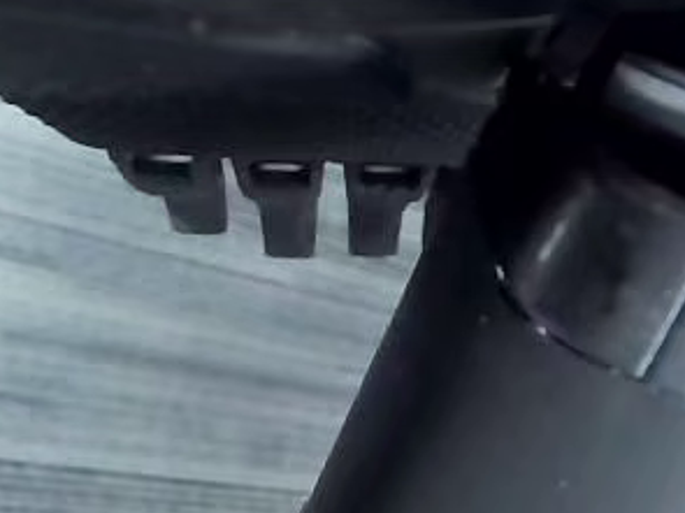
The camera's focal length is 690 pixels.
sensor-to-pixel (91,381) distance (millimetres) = 563
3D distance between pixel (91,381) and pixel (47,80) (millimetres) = 539
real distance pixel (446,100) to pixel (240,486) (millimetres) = 575
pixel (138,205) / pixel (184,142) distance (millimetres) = 529
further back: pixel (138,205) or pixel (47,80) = pixel (138,205)
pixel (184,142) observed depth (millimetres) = 92
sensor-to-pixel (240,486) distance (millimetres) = 593
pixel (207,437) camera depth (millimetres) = 589
